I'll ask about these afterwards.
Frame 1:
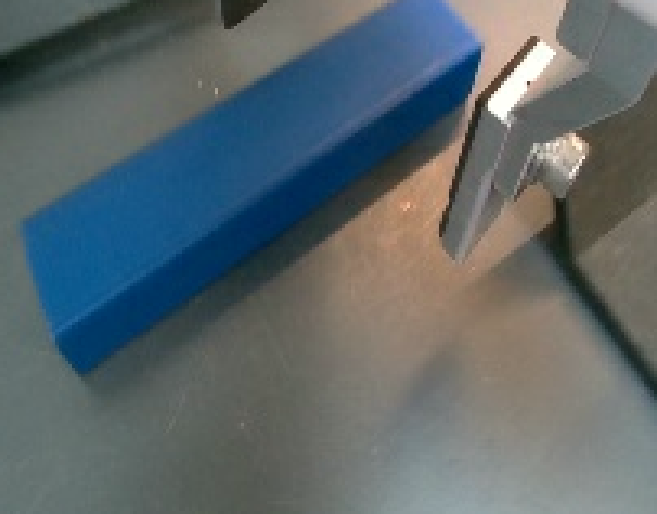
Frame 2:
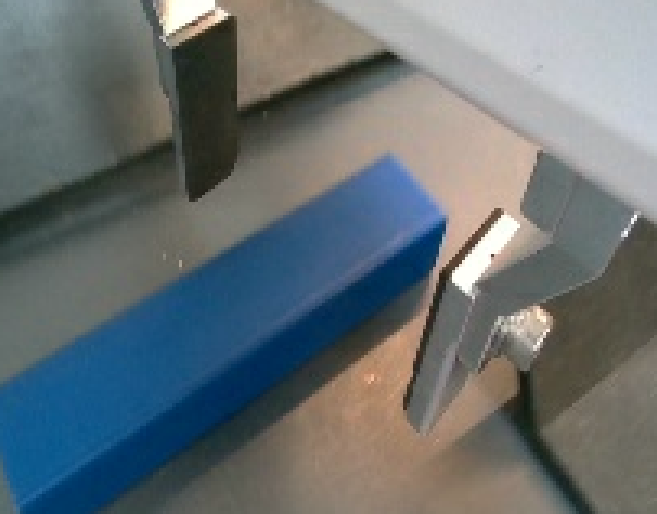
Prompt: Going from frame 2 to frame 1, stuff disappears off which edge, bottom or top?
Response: top

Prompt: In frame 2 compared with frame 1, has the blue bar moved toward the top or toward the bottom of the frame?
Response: toward the bottom

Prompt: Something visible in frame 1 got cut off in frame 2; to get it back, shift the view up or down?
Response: down

